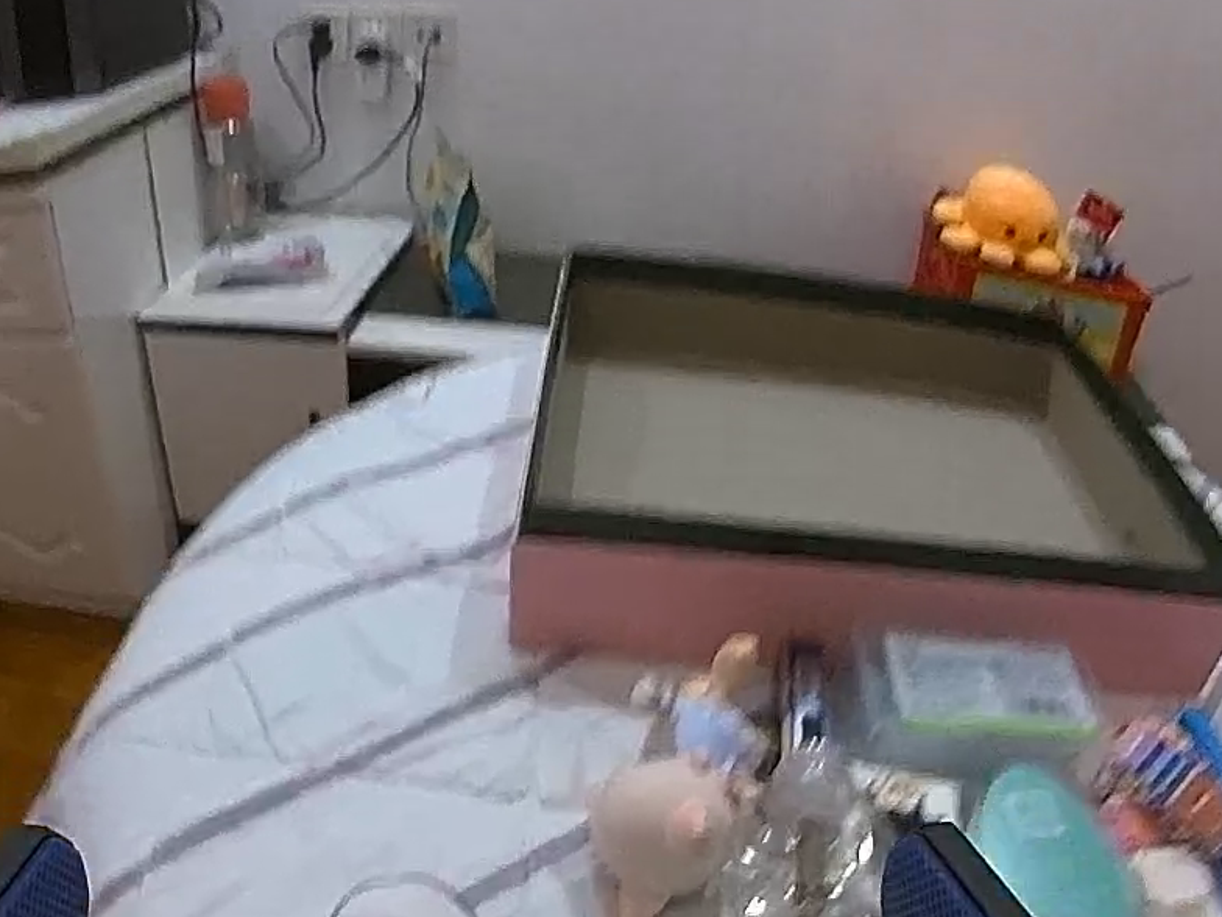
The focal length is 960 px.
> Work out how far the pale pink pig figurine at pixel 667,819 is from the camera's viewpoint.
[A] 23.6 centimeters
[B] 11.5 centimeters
A
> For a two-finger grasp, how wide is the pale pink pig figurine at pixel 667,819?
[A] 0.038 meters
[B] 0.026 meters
A
